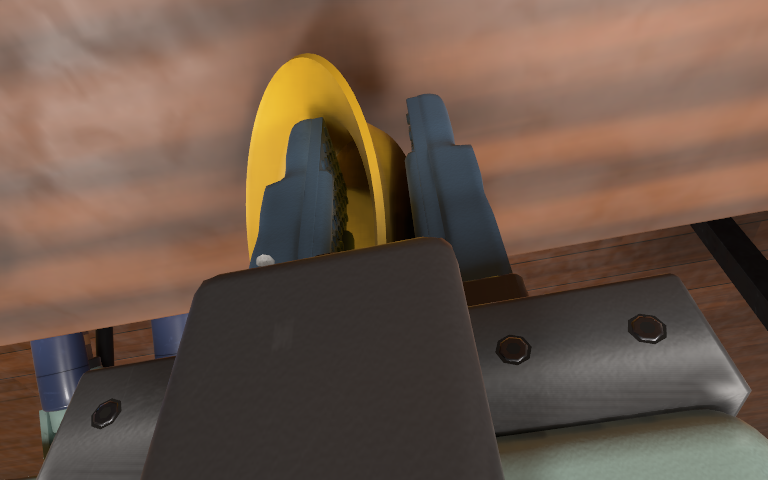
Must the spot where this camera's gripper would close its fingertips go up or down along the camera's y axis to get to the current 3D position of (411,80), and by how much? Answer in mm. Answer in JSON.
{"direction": "up", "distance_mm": 29}

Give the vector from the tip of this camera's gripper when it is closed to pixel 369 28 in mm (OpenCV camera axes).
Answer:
(-2, -42, 12)

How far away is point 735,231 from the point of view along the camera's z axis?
1161mm

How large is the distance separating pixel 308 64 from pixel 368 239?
5.4 cm

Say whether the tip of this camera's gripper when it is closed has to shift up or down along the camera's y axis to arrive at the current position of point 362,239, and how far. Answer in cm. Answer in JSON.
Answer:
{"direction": "down", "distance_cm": 2.9}

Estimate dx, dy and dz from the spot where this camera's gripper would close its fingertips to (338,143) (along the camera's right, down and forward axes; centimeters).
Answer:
(-1.2, -0.3, 0.9)

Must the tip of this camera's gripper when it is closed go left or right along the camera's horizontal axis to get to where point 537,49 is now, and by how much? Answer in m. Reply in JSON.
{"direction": "right", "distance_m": 0.057}

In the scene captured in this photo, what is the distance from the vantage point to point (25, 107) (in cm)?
18.1

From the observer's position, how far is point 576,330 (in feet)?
0.225

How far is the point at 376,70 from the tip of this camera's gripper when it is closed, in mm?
38

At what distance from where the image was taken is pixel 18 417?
188.5 cm

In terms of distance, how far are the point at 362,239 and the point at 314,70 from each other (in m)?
0.053

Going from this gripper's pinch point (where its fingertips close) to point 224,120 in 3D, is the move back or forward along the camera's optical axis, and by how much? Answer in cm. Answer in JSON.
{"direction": "forward", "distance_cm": 3.3}

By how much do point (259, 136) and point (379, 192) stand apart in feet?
0.280

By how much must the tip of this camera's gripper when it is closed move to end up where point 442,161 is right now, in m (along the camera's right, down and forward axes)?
(0.017, 0.011, -0.038)

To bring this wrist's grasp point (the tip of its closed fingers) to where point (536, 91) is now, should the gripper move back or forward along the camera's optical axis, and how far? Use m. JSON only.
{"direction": "forward", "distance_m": 0.031}

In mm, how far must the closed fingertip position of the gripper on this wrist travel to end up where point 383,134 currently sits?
14

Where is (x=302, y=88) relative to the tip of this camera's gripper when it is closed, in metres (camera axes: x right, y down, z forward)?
(-0.021, -0.015, -0.009)

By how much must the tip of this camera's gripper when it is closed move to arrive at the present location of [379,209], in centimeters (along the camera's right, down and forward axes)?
(0.2, 2.3, -4.8)

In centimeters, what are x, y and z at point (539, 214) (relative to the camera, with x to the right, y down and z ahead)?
(7.2, -1.2, 23.0)
